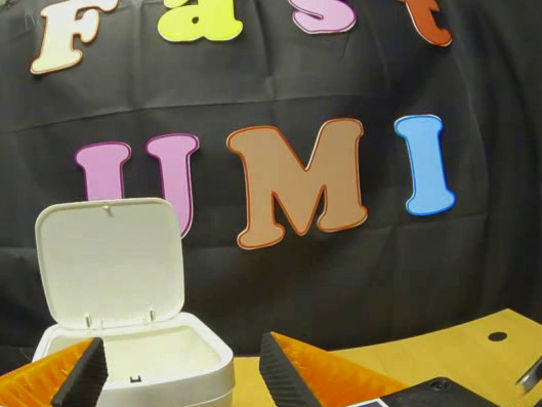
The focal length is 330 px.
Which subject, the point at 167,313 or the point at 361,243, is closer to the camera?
the point at 167,313

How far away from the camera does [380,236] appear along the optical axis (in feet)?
2.494

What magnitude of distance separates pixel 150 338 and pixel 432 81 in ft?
3.010

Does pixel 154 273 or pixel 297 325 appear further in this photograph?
pixel 297 325

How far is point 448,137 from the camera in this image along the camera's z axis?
746mm

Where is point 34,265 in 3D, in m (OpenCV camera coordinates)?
(-0.589, 0.196, 0.654)

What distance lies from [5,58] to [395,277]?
4.252 feet

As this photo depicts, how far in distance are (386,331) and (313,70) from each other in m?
0.783

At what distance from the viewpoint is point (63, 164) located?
26.24 inches

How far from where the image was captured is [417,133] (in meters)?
0.744

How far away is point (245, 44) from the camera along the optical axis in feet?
2.388

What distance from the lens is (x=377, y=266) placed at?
765 millimetres

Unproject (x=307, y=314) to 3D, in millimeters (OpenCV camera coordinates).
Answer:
(104, 305, 757)

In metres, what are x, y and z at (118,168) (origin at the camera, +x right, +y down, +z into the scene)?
(-0.346, -0.090, 0.677)

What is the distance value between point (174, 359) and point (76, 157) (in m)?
0.577

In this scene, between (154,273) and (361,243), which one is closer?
(154,273)

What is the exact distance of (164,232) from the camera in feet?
1.289

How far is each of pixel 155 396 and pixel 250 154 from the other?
572mm

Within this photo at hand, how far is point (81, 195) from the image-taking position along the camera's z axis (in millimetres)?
677

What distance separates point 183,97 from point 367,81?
0.464 metres

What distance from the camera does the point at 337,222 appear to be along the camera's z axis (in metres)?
0.750
